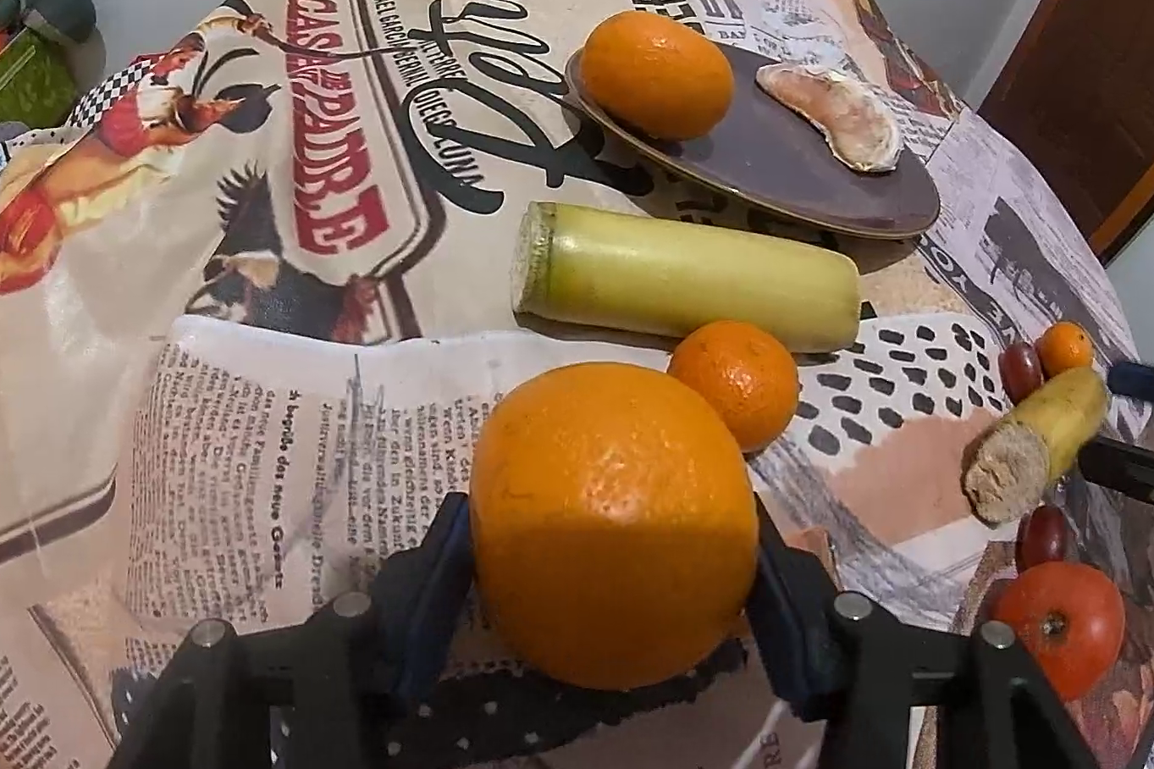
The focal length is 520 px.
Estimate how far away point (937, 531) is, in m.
0.138
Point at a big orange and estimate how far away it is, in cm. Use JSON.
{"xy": [615, 526], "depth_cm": 8.0}
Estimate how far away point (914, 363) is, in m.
0.174
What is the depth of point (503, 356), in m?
0.152
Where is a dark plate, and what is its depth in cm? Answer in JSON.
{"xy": [761, 155], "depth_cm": 22.4}
